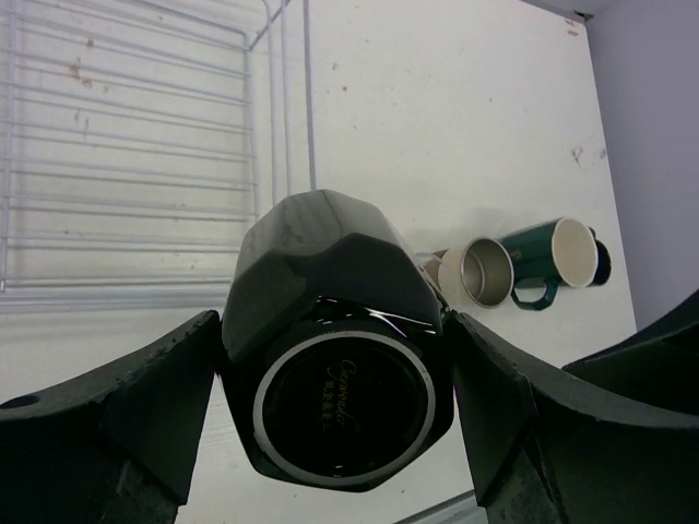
Work out which of the dish rack at x=131, y=164 and the teal mug at x=546, y=262 is closer to the camera. dish rack
Is the spot at pixel x=166, y=180 at a shallower depth than the black mug at x=328, y=295? nope
How far into the scene is the spot at pixel x=351, y=475, counting from the camera? Measure in inches. Roughly is fine. Digits only. 5
